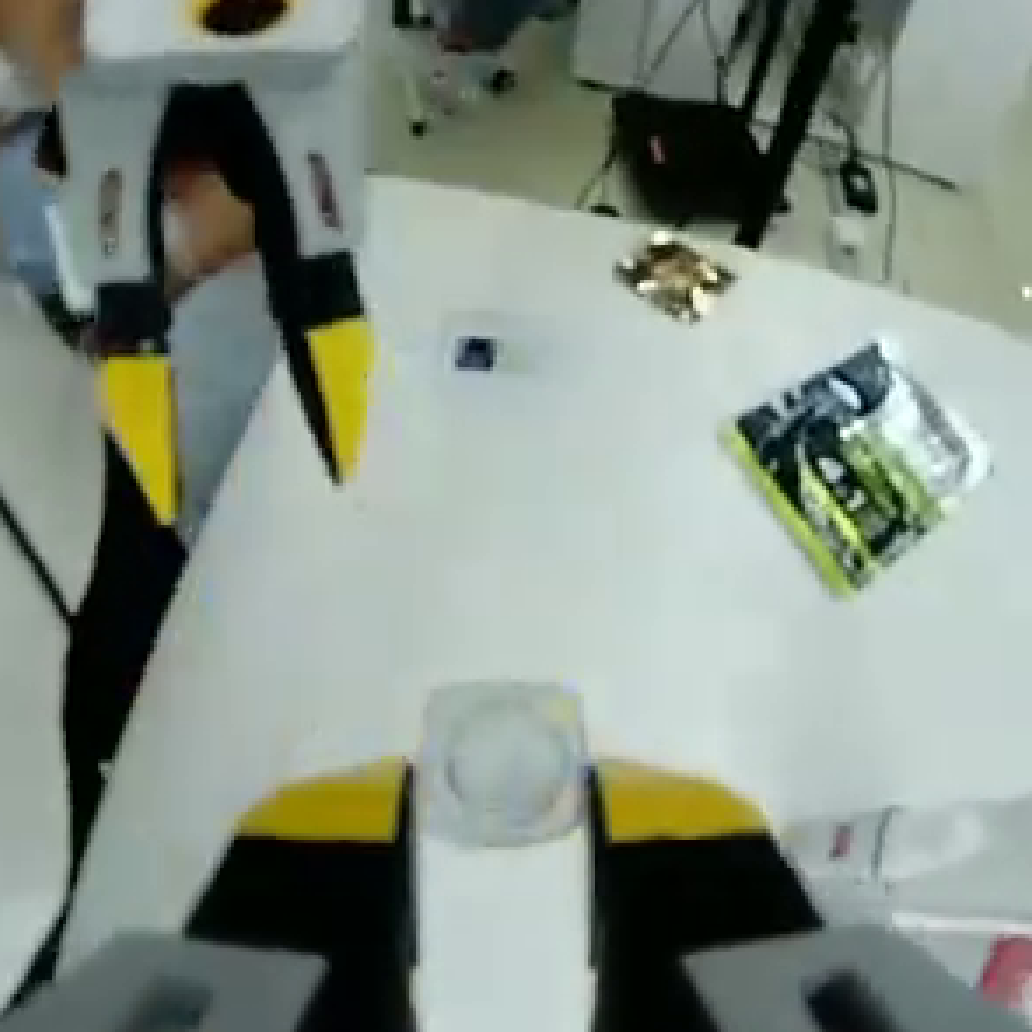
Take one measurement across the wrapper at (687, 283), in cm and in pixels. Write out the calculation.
Actual size: about 5.9 cm
Edge pixels: (640, 248), (713, 303)
Size in pixels = sqrt((713 - 640)^2 + (303 - 248)^2) = 91 px
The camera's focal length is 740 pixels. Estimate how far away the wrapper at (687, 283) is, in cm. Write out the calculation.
Depth = focal length * actual size / size in pixels = 740 * 5.9 / 91 = 48.0 cm
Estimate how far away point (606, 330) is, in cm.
42.3
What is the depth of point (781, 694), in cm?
31.8
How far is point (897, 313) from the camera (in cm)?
45.2
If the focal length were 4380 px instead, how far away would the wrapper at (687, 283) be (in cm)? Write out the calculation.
Depth = focal length * actual size / size in pixels = 4380 * 5.9 / 91 = 284.0 cm
